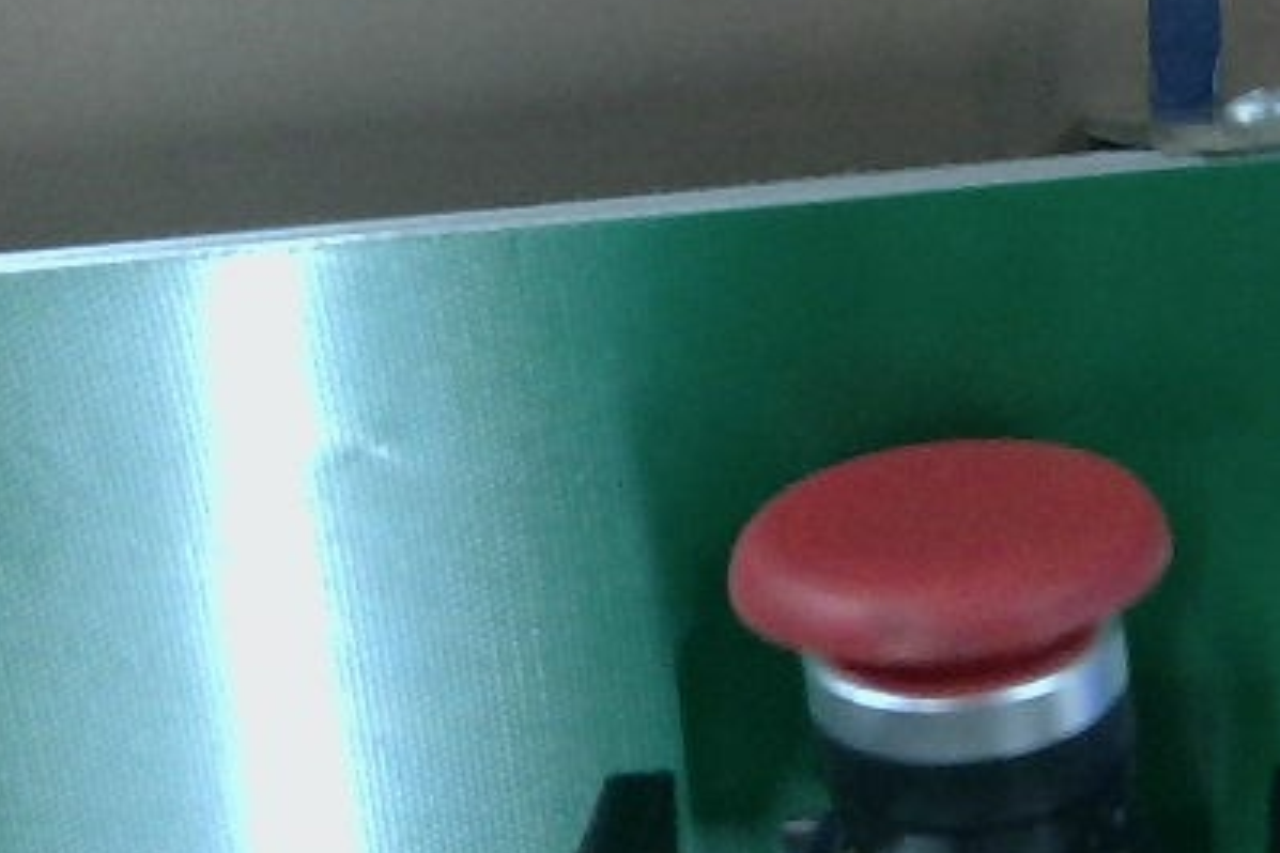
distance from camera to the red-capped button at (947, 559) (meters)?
The red-capped button at (947, 559) sits about 0.133 meters away.
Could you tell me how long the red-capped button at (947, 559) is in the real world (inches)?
It's 1.6 inches long.
